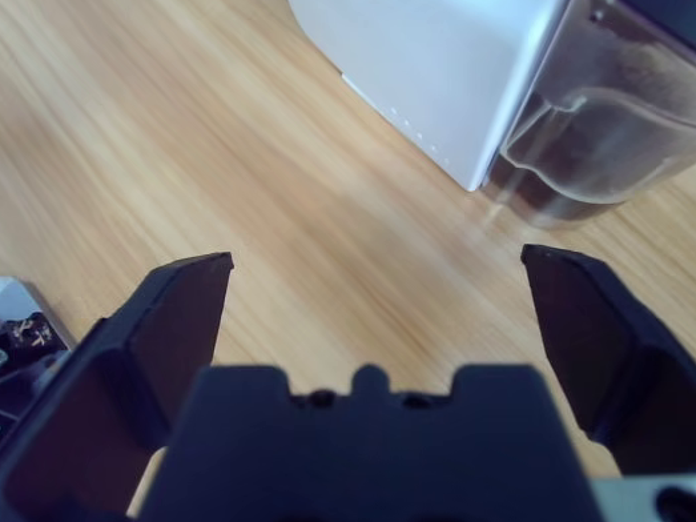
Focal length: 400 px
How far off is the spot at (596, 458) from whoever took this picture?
22.4 centimetres
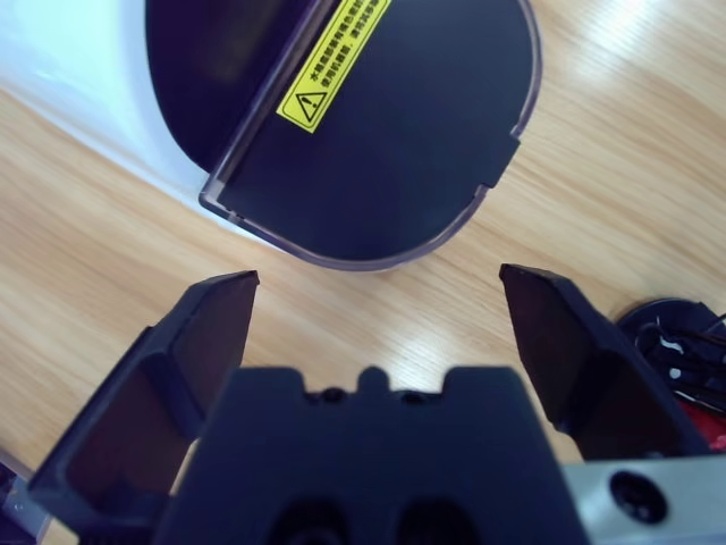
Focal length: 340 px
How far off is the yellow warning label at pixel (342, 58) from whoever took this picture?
9.5 centimetres
